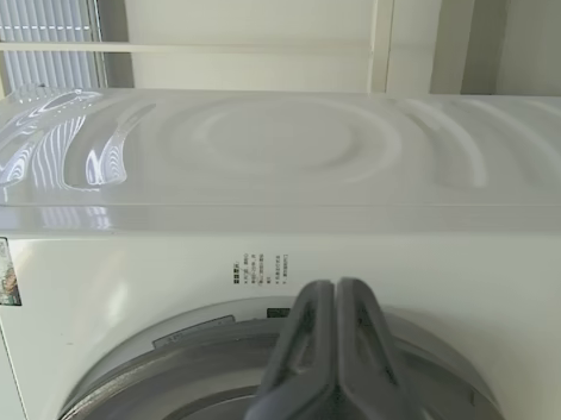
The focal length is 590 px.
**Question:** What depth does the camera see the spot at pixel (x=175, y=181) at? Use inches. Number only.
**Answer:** 20.2

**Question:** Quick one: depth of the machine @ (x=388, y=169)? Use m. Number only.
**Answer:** 0.524

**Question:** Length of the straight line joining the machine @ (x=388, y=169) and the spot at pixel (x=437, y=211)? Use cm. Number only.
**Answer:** 7.3

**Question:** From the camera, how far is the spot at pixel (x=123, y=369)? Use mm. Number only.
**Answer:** 470

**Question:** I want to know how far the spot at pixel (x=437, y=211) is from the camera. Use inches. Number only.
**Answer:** 18.5

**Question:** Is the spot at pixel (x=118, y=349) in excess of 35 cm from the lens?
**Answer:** yep

